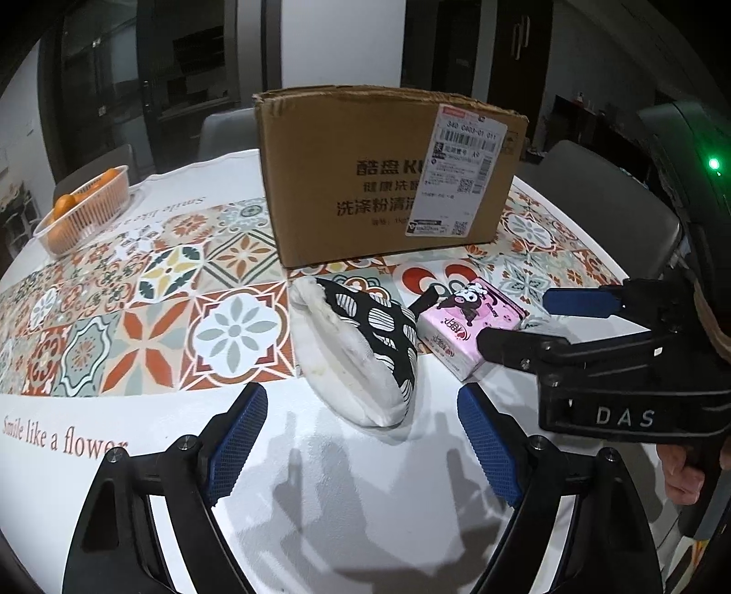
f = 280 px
- What is the distance between the camera and the bare counter at (320, 503)?
[a] 0.033 m
[b] 0.017 m
[c] 0.064 m
[d] 0.125 m
- d
- For this image, determine the depth of pixel (437, 77).
[a] 3.614 m
[b] 2.367 m
- b
- How far does pixel (472, 306) lie from the point of view of this shot?
[a] 0.186 m
[b] 0.333 m
[c] 0.058 m
[d] 0.104 m
- a
